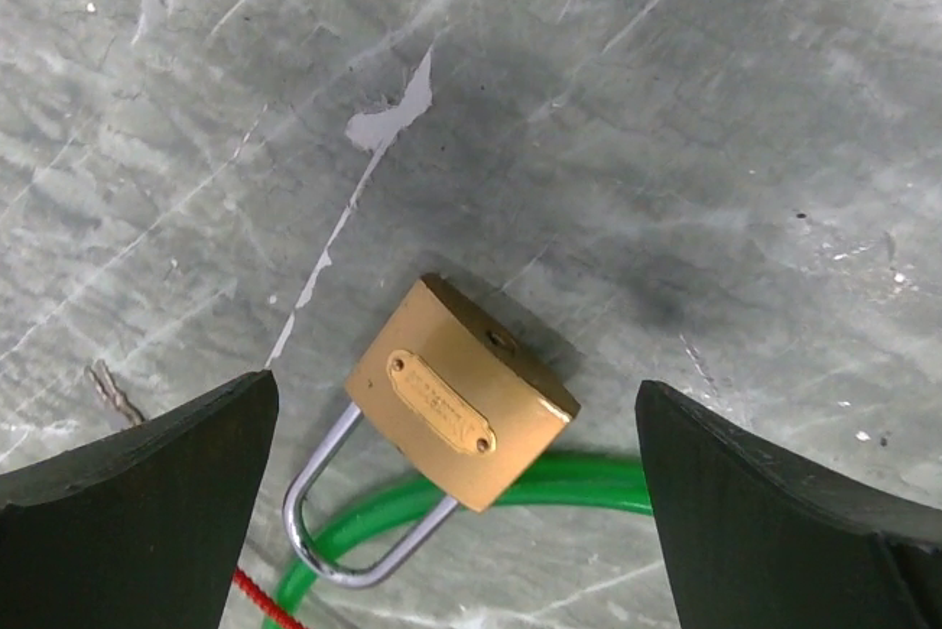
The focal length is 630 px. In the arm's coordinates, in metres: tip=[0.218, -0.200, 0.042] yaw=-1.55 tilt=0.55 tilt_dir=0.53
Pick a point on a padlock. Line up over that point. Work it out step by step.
Padlock: pixel (464, 401)
Spot straight below the gripper: (479, 357)
Gap right in the picture ≈ -0.004 m
Gap up in the picture ≈ -0.013 m
Picture right, in the arm's axes = (cos(yaw), sin(yaw)) = (cos(-1.55), sin(-1.55)) = (0.021, -1.000)
Picture up, in the arm's axes = (-sin(yaw), cos(yaw)) = (1.000, 0.021)
Move = gap right × picture right + gap up × picture up = -0.004 × (0.021, -1.000) + (-0.013) × (1.000, 0.021) = (-0.013, 0.004) m
Goal = tip + move = (0.218, -0.200) + (-0.013, 0.004) = (0.205, -0.196) m
Distance to move = √((-0.013)² + 0.004²) = 0.014 m
Lined up already (within 0.02 m)? 0.014 < 0.02, so yes
